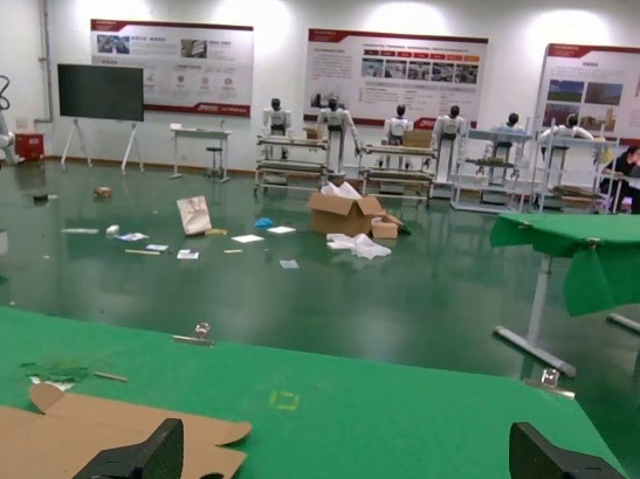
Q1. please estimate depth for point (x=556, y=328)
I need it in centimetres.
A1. 275.6 centimetres

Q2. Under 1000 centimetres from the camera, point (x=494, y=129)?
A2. yes

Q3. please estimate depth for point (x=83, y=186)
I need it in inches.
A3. 234.7 inches

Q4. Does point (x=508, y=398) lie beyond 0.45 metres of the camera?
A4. yes

